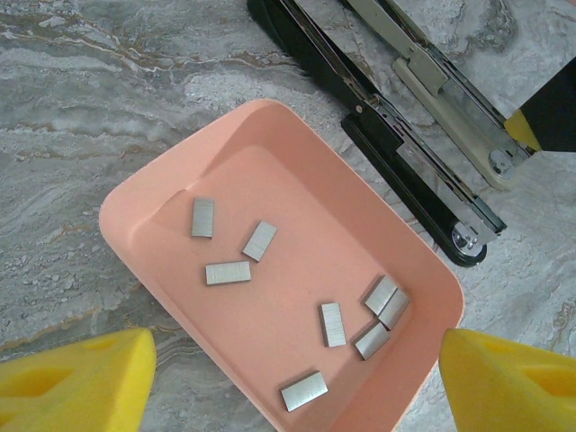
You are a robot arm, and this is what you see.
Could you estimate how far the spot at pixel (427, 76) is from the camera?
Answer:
30.8 centimetres
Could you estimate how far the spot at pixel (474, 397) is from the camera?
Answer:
7.6 centimetres
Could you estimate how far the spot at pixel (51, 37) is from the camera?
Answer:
24.2 centimetres
